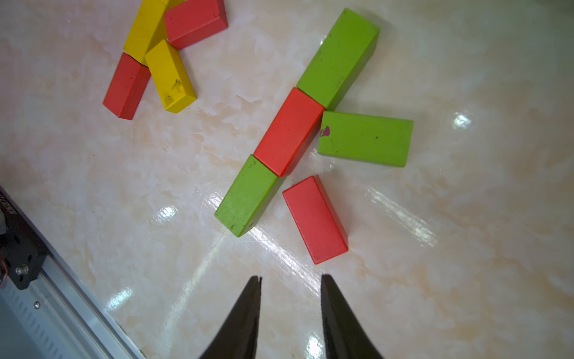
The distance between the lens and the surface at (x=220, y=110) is 21.2 cm.
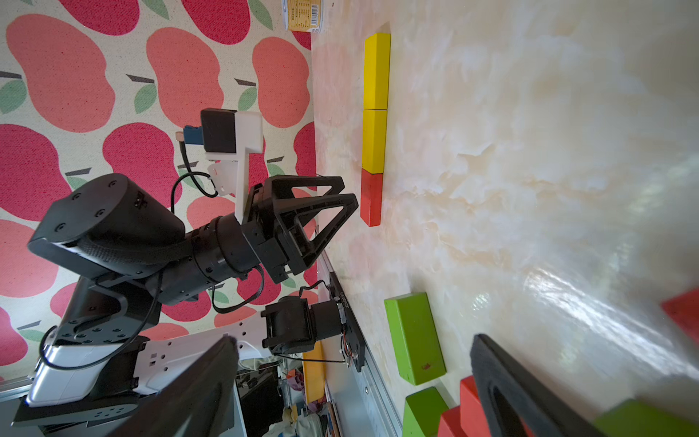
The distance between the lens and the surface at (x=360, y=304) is 38.8 cm.
